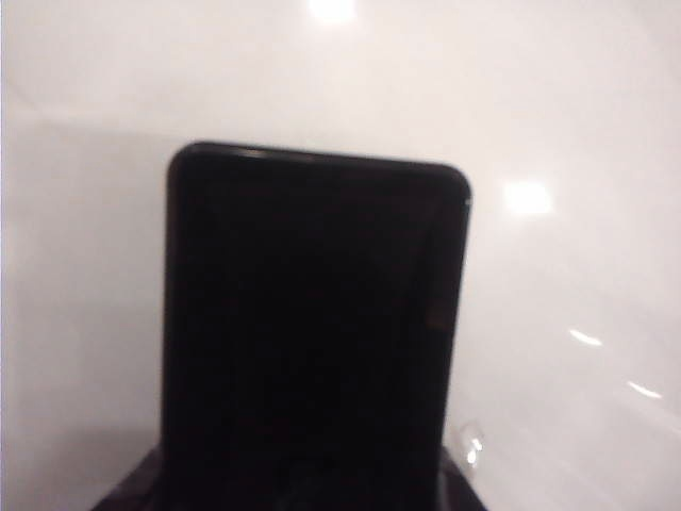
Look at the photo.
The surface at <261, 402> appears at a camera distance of 9 centimeters.
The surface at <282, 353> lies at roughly 9 centimeters from the camera.
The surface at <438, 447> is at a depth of 10 centimeters.
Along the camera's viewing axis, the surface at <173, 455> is 8 centimeters out.
